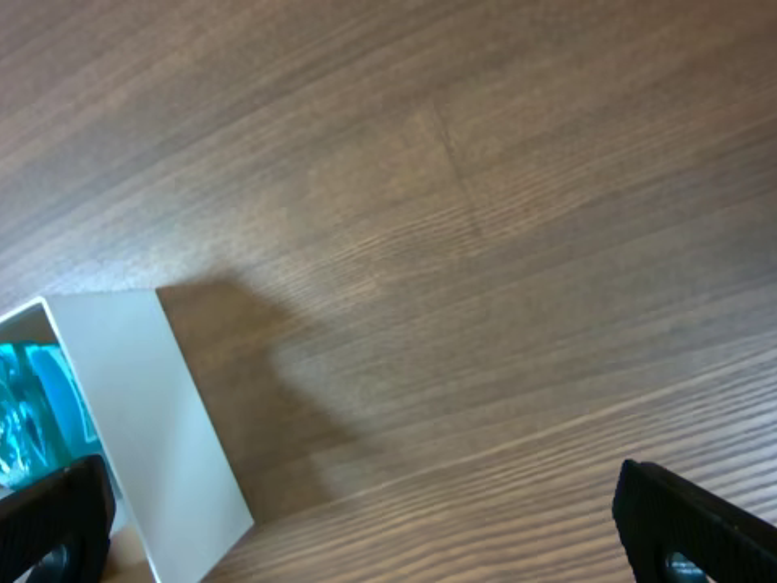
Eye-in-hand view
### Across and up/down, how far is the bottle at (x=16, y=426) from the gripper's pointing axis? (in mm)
Left by 176 millimetres and down by 95 millimetres.

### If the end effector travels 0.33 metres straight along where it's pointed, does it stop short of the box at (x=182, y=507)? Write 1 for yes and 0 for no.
0

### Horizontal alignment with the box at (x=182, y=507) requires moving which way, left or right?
Left.

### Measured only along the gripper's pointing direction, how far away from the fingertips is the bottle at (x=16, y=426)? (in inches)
5.1 inches.

